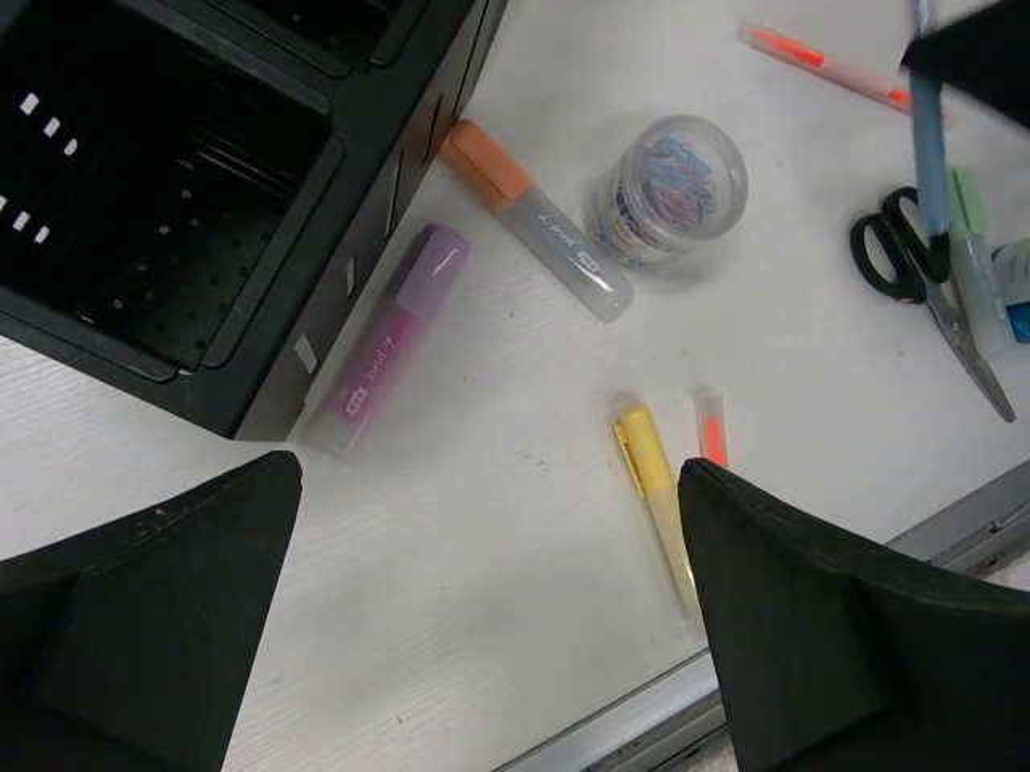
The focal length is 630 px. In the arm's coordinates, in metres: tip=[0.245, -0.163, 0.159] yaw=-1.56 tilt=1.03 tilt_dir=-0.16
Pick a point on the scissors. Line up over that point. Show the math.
Scissors: at (921, 269)
Spot straight below the gripper: (411, 471)
Error right in the picture: about 0.292 m
Error up in the picture: about 0.120 m
Picture right, in the arm's axes = (cos(yaw), sin(yaw)) = (cos(-1.56), sin(-1.56)) = (0.011, -1.000)
Picture up, in the arm's axes = (-sin(yaw), cos(yaw)) = (1.000, 0.011)
Move = error right * picture right + error up * picture up = 0.292 * (0.011, -1.000) + 0.120 * (1.000, 0.011) = (0.123, -0.291) m
New position = tip + move = (0.245, -0.163) + (0.123, -0.291) = (0.368, -0.454) m
Length of the move = sqrt(0.123^2 + (-0.291)^2) = 0.316 m
Lined up to begin with (within 0.02 m)? 0.316 >= 0.02, so no
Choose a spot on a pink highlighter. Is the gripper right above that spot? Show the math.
Pink highlighter: at (438, 256)
Spot straight below the gripper: (411, 471)
Error right in the picture: about 0.007 m
Error up in the picture: about 0.096 m
Picture right, in the arm's axes = (cos(yaw), sin(yaw)) = (cos(-1.56), sin(-1.56)) = (0.011, -1.000)
Picture up, in the arm's axes = (-sin(yaw), cos(yaw)) = (1.000, 0.011)
Move = error right * picture right + error up * picture up = 0.007 * (0.011, -1.000) + 0.096 * (1.000, 0.011) = (0.096, -0.006) m
New position = tip + move = (0.245, -0.163) + (0.096, -0.006) = (0.341, -0.169) m
Length of the move = sqrt(0.096^2 + (-0.006)^2) = 0.096 m
Lined up (within 0.02 m)? 0.096 >= 0.02, so no
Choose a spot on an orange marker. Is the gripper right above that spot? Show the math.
Orange marker: at (774, 44)
Spot straight below the gripper: (411, 471)
Error right in the picture: about 0.195 m
Error up in the picture: about 0.240 m
Picture right, in the arm's axes = (cos(yaw), sin(yaw)) = (cos(-1.56), sin(-1.56)) = (0.011, -1.000)
Picture up, in the arm's axes = (-sin(yaw), cos(yaw)) = (1.000, 0.011)
Move = error right * picture right + error up * picture up = 0.195 * (0.011, -1.000) + 0.240 * (1.000, 0.011) = (0.242, -0.192) m
New position = tip + move = (0.245, -0.163) + (0.242, -0.192) = (0.487, -0.355) m
Length of the move = sqrt(0.242^2 + (-0.192)^2) = 0.309 m
Lined up (within 0.02 m)? 0.309 >= 0.02, so no
